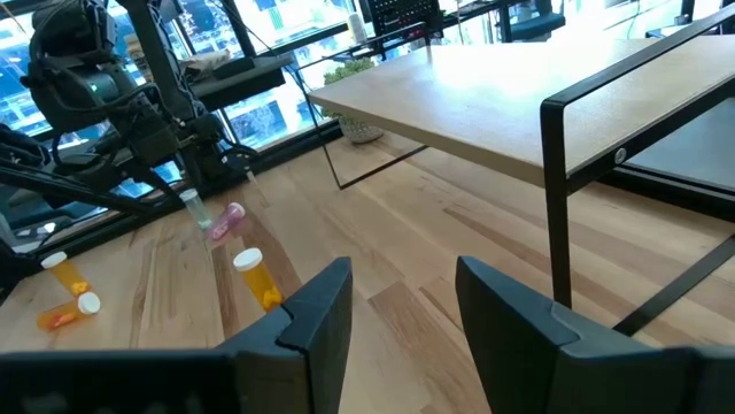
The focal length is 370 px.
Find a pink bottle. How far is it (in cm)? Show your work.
Position in the image: (233, 213)
Opposite edges: (210, 237), (241, 206)
Apparent span = √((241 - 210)² + (237 - 206)²) = 44 px
Physical span ≈ 6.3 cm
Distance from the camera = focal length × physical span / apparent span = 370 × 6.3 / 44 = 53.0 cm
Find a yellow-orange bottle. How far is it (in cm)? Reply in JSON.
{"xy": [248, 262], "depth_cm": 34.3}
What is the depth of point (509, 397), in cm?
7.5
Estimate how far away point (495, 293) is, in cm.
8.0
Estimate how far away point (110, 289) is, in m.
0.50
